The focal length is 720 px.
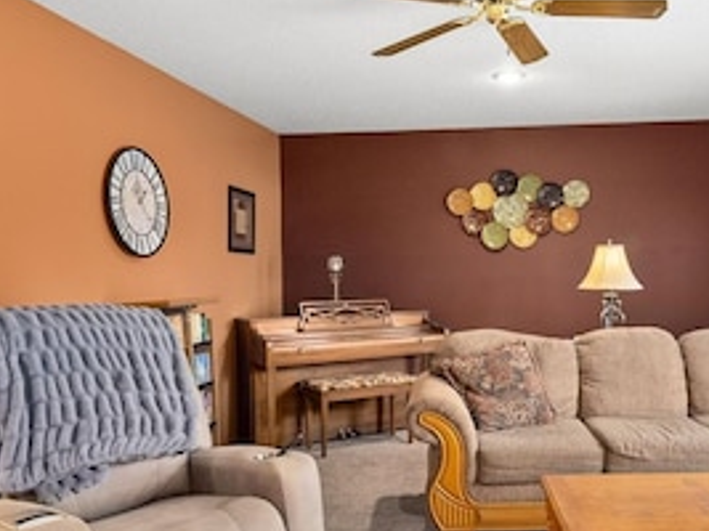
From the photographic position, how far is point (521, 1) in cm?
293

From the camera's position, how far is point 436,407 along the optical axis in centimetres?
315

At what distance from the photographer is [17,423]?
7.39 ft

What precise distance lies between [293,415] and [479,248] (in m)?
2.01

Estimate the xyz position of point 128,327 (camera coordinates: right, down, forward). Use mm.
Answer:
(-815, 246, 2780)

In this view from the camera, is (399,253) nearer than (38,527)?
No

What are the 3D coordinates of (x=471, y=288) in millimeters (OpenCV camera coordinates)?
(990, 204, 5881)

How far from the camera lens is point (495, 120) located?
5603 millimetres

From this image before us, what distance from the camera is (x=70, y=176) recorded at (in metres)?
3.56

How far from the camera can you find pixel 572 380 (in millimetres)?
3708

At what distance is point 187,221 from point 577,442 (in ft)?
8.94

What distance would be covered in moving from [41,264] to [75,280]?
0.74ft

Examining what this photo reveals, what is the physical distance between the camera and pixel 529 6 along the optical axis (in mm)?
2807

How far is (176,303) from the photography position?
4249mm

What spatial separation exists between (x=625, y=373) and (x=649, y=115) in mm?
2553

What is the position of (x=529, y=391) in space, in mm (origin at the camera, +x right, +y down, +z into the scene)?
(886, 637, 3473)

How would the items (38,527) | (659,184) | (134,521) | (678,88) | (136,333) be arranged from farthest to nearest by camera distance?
(659,184) → (678,88) → (136,333) → (134,521) → (38,527)

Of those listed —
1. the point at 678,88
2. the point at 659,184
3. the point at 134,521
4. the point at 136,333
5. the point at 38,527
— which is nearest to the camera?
the point at 38,527

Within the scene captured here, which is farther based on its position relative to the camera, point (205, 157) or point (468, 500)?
point (205, 157)

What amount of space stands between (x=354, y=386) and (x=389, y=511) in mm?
1507

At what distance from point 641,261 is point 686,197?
2.00 ft

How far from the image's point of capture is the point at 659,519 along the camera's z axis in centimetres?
216

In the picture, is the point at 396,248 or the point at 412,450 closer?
the point at 412,450
